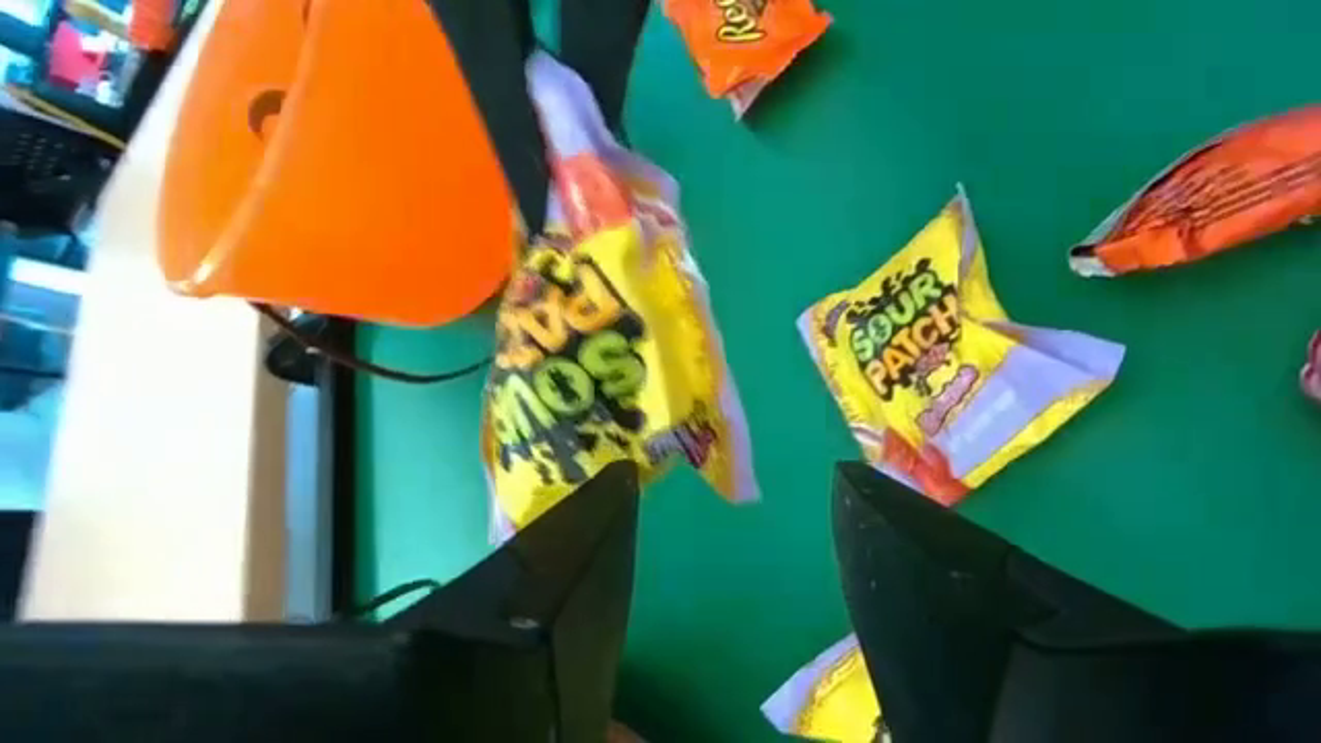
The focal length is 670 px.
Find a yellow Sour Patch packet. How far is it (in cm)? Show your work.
Position in the image: (960, 382)
Edges: (886, 264), (1029, 448)
Span in pixels = √((1029 − 886)² + (448 − 264)²) = 233 px
True span ≈ 6.6 cm
Depth = focal length × true span ÷ span in pixels = 670 × 6.6 ÷ 233 = 19.0 cm
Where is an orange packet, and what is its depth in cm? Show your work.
Position in the image: (1235, 192)
Edges: (1185, 158), (1219, 251)
Span in pixels = √((1219 − 1185)² + (251 − 158)²) = 99 px
True span ≈ 2.4 cm
Depth = focal length × true span ÷ span in pixels = 670 × 2.4 ÷ 99 = 16.2 cm
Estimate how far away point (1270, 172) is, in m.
0.15
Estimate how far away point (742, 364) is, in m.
0.25
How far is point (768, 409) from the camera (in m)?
0.24
